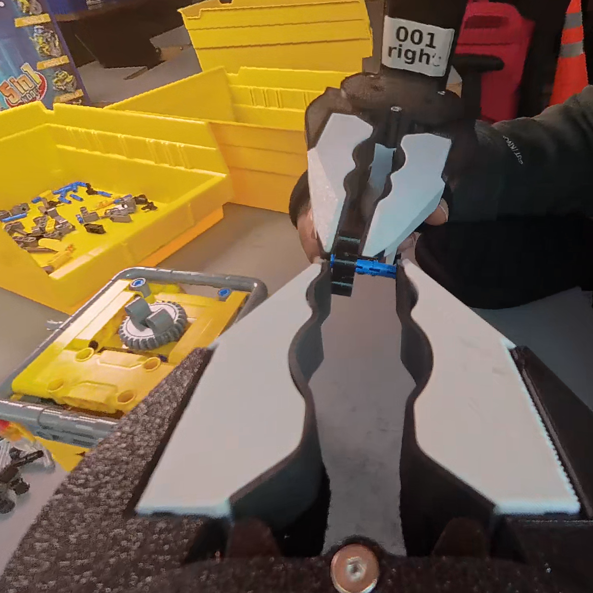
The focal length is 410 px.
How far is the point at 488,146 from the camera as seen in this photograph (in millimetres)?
305

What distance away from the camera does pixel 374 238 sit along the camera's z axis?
0.161 metres

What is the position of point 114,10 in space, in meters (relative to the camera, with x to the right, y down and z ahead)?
(-1.206, -1.961, 3.167)

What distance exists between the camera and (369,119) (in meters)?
0.222

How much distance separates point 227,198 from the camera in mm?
469

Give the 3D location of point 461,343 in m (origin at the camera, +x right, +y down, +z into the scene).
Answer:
(0.039, 0.011, 0.091)

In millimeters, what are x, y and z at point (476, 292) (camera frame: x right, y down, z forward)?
(146, -3, 311)

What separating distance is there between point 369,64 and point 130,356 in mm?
845

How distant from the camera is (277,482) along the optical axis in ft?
0.222

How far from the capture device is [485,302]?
1.018 ft

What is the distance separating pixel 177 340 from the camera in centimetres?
19.8

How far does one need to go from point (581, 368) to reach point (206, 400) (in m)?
0.274

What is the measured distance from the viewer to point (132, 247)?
0.389 metres

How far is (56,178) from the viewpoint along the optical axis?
0.612 metres
